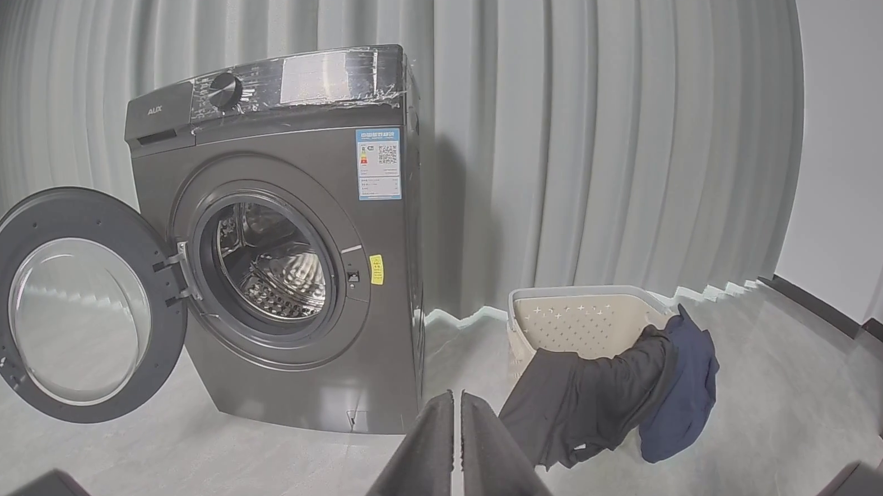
The distance from the camera to the navy garment at <681, 417> is 452 mm.
Between the washer at <273, 244> and the blue-and-white label at <378, 145>, the one more in the foreground is the blue-and-white label.
To grasp the blue-and-white label at <378, 145>, the gripper must open about 68 mm.
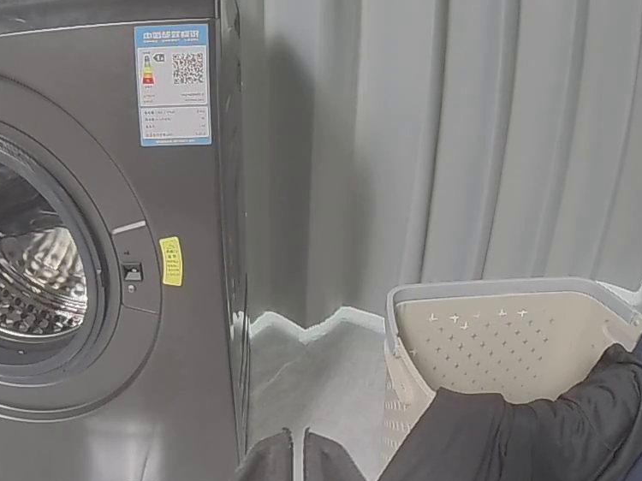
The distance from the camera to the washer at <0, 228> is 756 mm.
Between the blue-and-white label at <171, 55> and the small yellow sticker at <171, 242>, the one more in the foreground is the blue-and-white label.
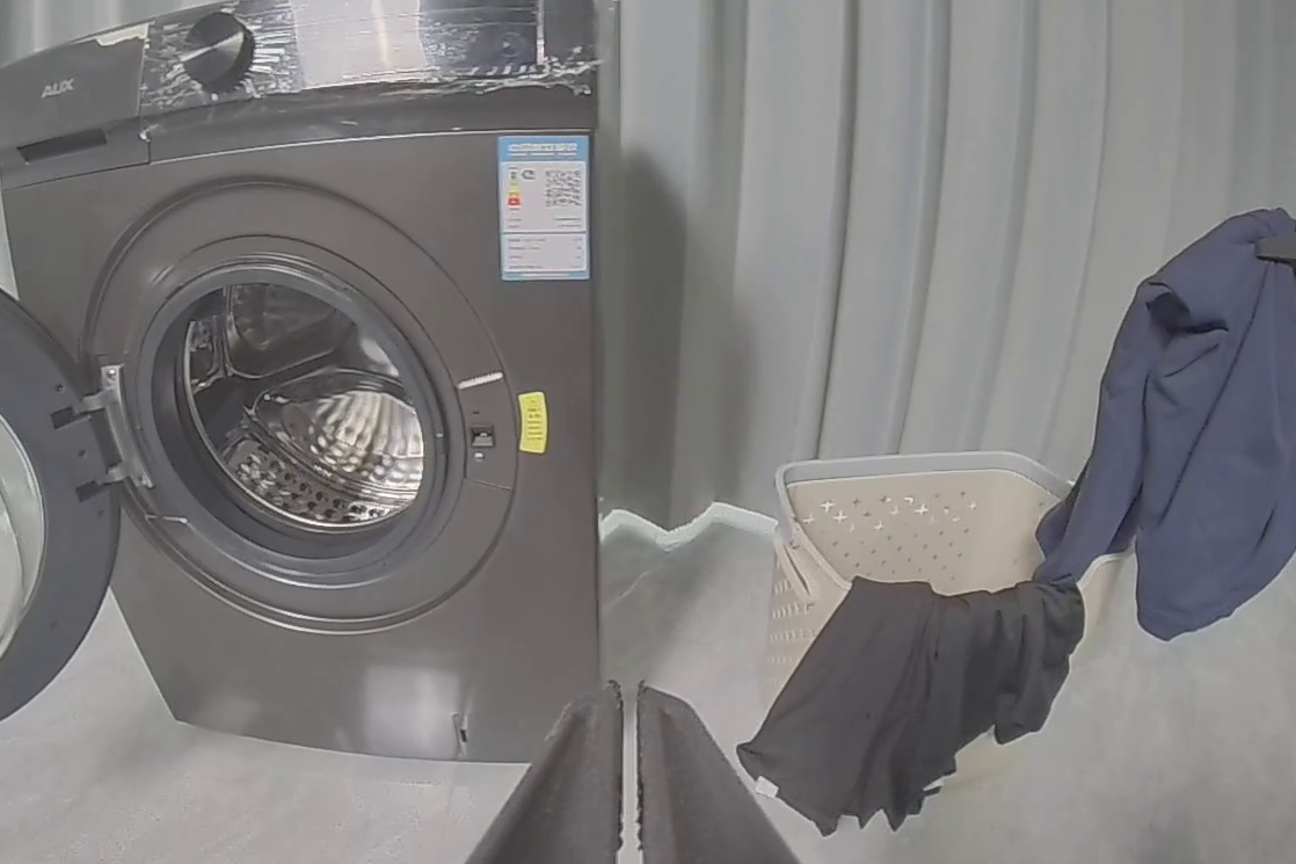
The distance from the camera to the blue-and-white label at <543, 169> is 439 mm.
Between the washer at <281, 392> and the cloth at <914, 670>, the one more in the foreground is the cloth.
